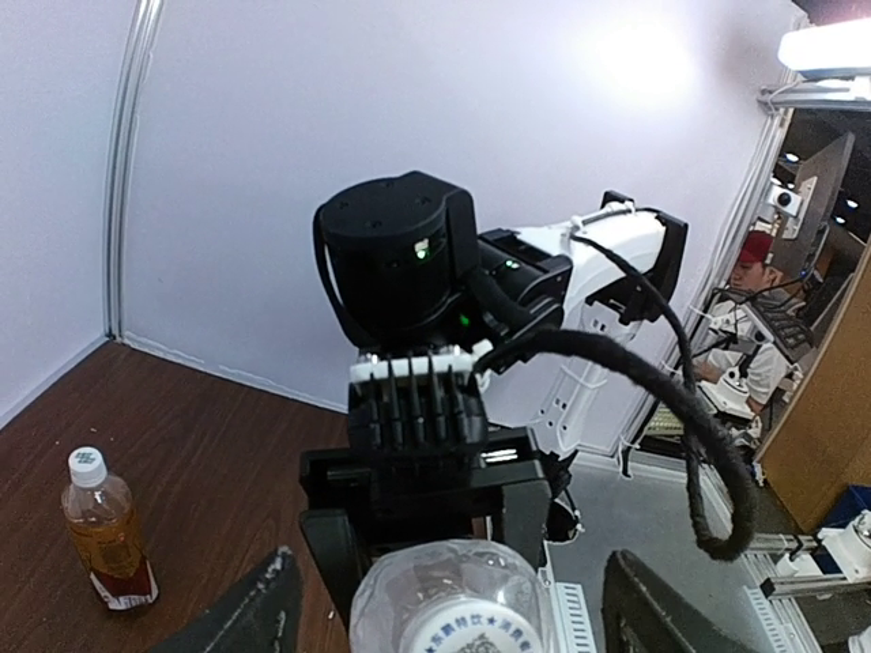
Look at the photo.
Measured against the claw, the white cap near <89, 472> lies left.
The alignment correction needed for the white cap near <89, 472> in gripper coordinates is 27.4 cm left and 11.4 cm down.
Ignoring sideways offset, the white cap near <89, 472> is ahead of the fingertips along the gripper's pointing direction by 13.4 cm.
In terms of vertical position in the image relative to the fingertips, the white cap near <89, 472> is further up.
